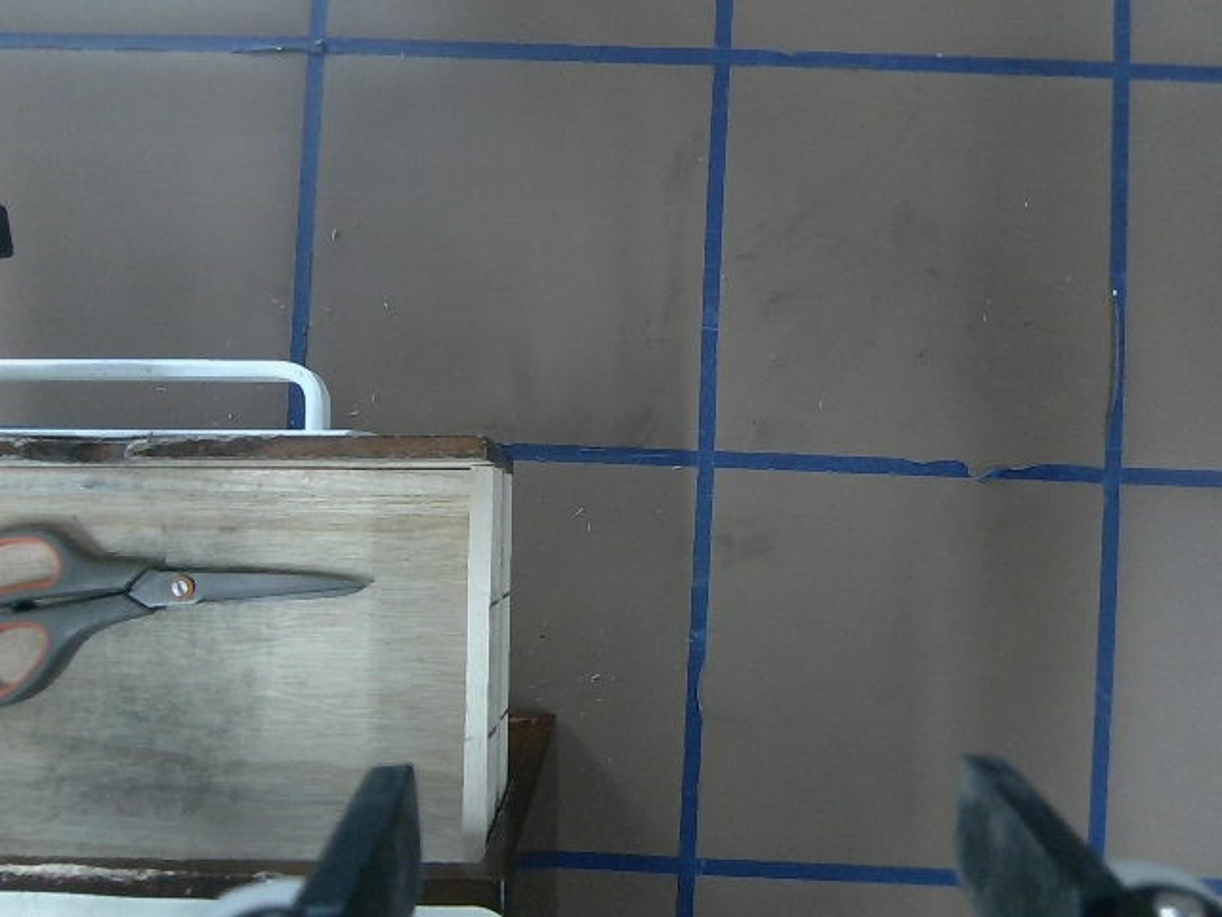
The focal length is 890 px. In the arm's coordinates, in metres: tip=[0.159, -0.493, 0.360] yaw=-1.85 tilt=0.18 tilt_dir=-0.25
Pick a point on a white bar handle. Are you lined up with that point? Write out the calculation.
White bar handle: at (35, 371)
Going straight down, the gripper lands at: (647, 606)
Gap right in the picture ≈ -0.259 m
Gap up in the picture ≈ 0.118 m
Picture right, in the arm's axes = (cos(yaw), sin(yaw)) = (cos(-1.85), sin(-1.85)) = (-0.276, -0.961)
Picture up, in the arm's axes = (-sin(yaw), cos(yaw)) = (0.961, -0.276)
Move = gap right × picture right + gap up × picture up = -0.259 × (-0.276, -0.961) + 0.118 × (0.961, -0.276) = (0.185, 0.216) m
Goal = tip + move = (0.159, -0.493) + (0.185, 0.216) = (0.344, -0.277) m
Length of the move = √(0.185² + 0.216²) = 0.284 m
Lined up (within 0.02 m)? 0.284 ≥ 0.02, so no
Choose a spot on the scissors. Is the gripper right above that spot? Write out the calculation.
Scissors: at (62, 593)
Going straight down, the gripper lands at: (647, 606)
Gap right in the picture ≈ -0.260 m
Gap up in the picture ≈ 0.023 m
Picture right, in the arm's axes = (cos(yaw), sin(yaw)) = (cos(-1.85), sin(-1.85)) = (-0.276, -0.961)
Picture up, in the arm's axes = (-sin(yaw), cos(yaw)) = (0.961, -0.276)
Move = gap right × picture right + gap up × picture up = -0.260 × (-0.276, -0.961) + 0.023 × (0.961, -0.276) = (0.094, 0.244) m
Goal = tip + move = (0.159, -0.493) + (0.094, 0.244) = (0.253, -0.249) m
Length of the move = √(0.094² + 0.244²) = 0.261 m
Lined up (within 0.02 m)? 0.261 ≥ 0.02, so no
